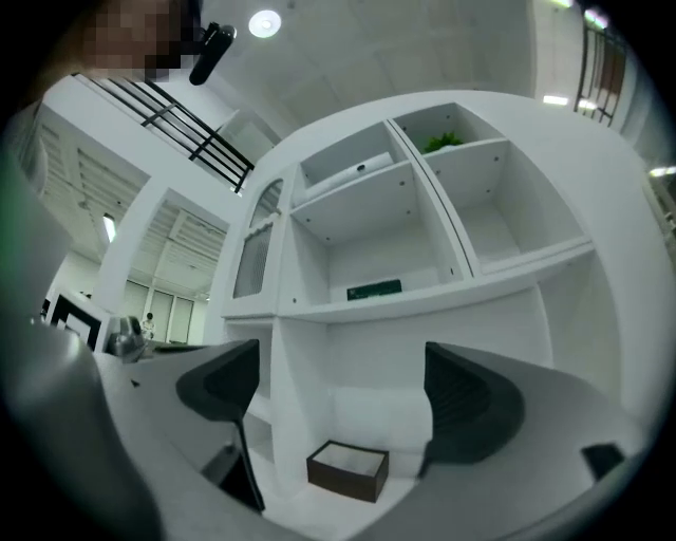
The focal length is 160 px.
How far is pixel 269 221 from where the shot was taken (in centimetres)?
50.3

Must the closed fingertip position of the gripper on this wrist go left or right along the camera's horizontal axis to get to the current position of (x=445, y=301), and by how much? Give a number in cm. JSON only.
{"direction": "right", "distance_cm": 21.6}

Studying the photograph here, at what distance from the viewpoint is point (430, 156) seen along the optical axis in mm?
305

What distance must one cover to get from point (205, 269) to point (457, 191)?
13.720 feet

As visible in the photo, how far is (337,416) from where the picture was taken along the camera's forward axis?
40.1 centimetres

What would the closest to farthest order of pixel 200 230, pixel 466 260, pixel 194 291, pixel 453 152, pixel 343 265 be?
pixel 466 260 → pixel 453 152 → pixel 343 265 → pixel 200 230 → pixel 194 291

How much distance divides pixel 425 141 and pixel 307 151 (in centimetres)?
114.8

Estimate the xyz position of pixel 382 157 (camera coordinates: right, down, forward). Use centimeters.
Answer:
(11.6, -29.2, 36.7)

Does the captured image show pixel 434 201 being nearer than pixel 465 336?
Yes

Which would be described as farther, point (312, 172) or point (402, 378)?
point (312, 172)

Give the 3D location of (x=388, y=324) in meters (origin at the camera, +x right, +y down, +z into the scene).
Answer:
(0.144, 0.168, 0.445)

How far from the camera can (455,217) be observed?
23.9 cm

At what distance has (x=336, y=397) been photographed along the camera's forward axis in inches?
16.85

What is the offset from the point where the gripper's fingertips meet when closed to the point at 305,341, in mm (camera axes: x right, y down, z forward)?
(-85, 152, 307)

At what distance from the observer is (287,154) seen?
1.52m

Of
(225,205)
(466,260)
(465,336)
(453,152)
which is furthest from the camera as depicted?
(225,205)

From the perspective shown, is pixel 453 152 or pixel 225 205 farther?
pixel 225 205

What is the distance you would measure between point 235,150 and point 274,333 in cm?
294.4

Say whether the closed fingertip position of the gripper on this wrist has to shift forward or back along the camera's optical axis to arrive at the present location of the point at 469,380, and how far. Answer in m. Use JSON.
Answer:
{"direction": "back", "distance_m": 0.065}

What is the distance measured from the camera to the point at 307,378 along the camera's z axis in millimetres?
378

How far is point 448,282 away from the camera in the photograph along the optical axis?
0.31 meters

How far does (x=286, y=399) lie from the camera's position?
0.30 metres

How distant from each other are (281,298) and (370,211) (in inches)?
14.32

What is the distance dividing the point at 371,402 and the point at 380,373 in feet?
0.31

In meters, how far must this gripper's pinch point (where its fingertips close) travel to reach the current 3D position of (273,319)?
0.30

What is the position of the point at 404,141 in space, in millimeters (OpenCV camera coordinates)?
(186, -363, 368)

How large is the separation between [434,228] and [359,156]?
470 mm
